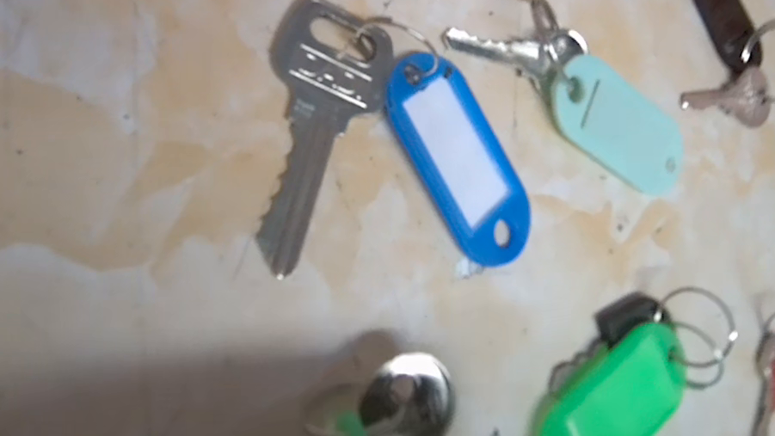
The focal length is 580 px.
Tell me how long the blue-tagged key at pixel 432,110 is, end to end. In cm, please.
Approx. 4.9 centimeters.
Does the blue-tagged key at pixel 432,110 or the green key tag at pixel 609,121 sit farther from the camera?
The green key tag.
